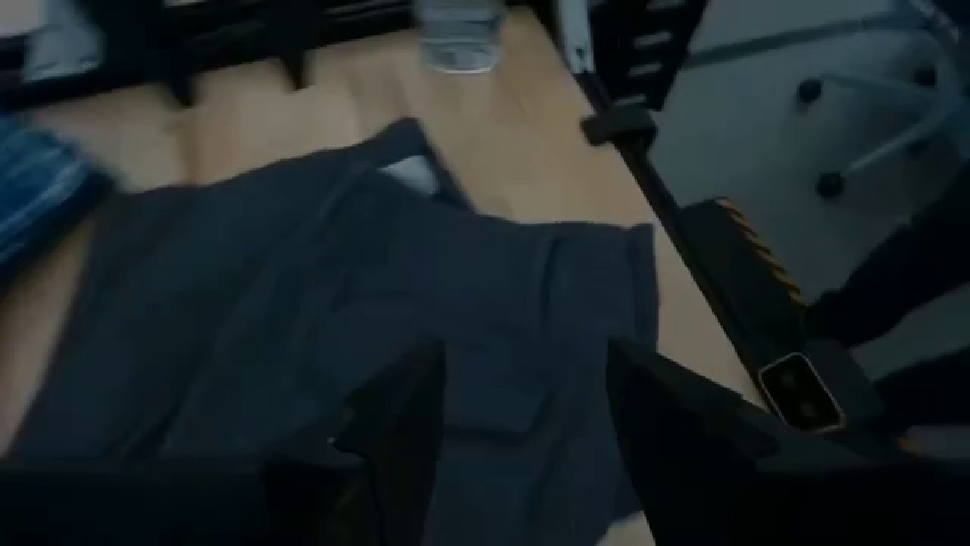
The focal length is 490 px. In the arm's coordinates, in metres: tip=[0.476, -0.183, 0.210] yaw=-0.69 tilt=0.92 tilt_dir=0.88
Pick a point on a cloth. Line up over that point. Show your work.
Cloth: pixel (522, 440)
Going straight down, the gripper lands at: (511, 486)
Offset right in the picture ≈ 0.006 m
Offset up in the picture ≈ 0.021 m
Picture right, in the arm's axes = (cos(yaw), sin(yaw)) = (cos(-0.69), sin(-0.69)) = (0.771, -0.637)
Picture up, in the arm's axes = (-sin(yaw), cos(yaw)) = (0.637, 0.771)
Move = offset right × picture right + offset up × picture up = 0.006 × (0.771, -0.637) + 0.021 × (0.637, 0.771) = (0.018, 0.012) m
Target = tip + move = (0.476, -0.183) + (0.018, 0.012) = (0.494, -0.171) m
Length of the move = √(0.018² + 0.012²) = 0.022 m
Already lined up (within 0.02 m)? 0.022 ≥ 0.02, so no
